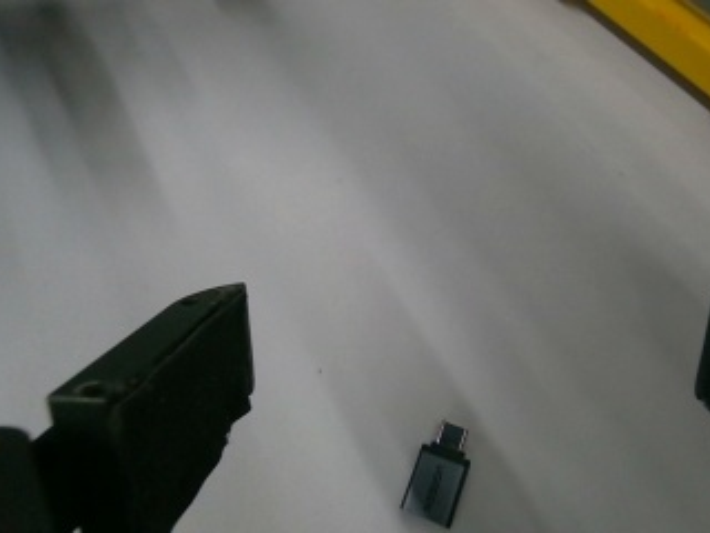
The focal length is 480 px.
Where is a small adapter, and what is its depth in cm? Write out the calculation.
Location: (440, 471)
Opposite edges: (415, 463), (465, 481)
Span in pixels = sqrt((465 - 415)^2 + (481 - 463)^2) = 53 px
Actual span ≈ 1.4 cm
Depth = focal length * actual span / span in pixels = 480 * 1.4 / 53 = 12.7 cm
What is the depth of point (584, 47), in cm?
20.4
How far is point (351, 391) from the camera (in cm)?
15.1
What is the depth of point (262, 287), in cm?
17.0
